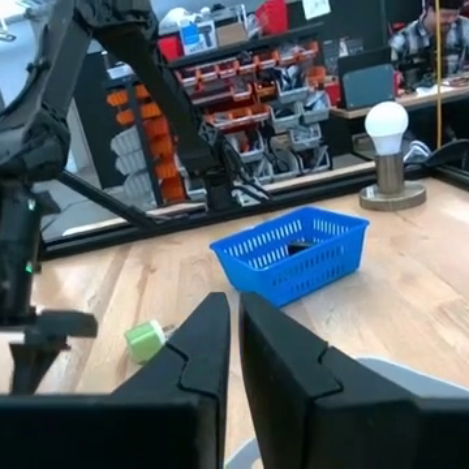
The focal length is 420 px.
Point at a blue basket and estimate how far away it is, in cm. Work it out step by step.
Pixel: (282, 275)
Endpoints: (229, 281), (365, 228)
Apparent size = sqrt((365 - 229)**2 + (281 - 228)**2) = 146 px
Actual size ~ 16.2 cm
Depth = focal length * actual size / apparent size = 420 * 16.2 / 146 = 46.6 cm
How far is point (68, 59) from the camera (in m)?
0.45
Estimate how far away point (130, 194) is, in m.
2.85
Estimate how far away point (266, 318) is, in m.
0.09
